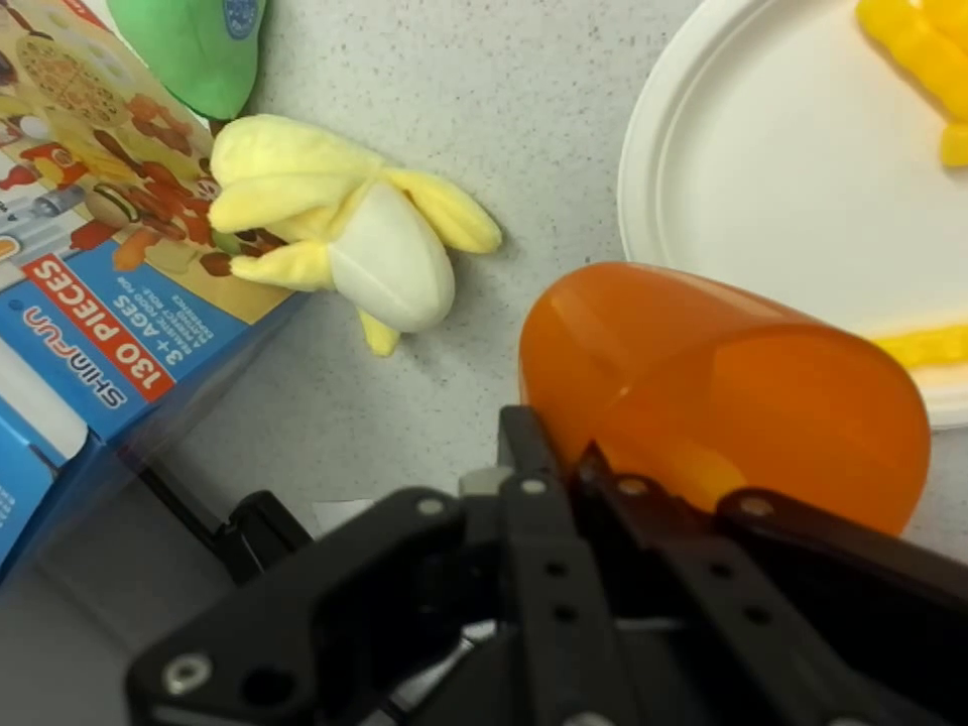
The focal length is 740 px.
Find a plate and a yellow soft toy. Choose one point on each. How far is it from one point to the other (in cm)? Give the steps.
Plate: at (791, 198), depth ~ 26.6 cm
Yellow soft toy: at (365, 215), depth ~ 30.3 cm
Gap in the image plane ~ 15.5 cm
Depth gap = 30.3 - 26.6 = 3.7 cm
Straight-line distance = sqrt(gap in the image plane**2 + depth gap**2) = sqrt(15.5**2 + 3.7**2) = 15.9 cm
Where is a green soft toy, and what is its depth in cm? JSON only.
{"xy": [195, 36], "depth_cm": 29.5}
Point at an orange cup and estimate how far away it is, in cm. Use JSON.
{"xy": [728, 396], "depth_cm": 17.4}
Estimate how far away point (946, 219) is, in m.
0.248
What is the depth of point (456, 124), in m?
0.315
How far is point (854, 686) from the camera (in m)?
0.075
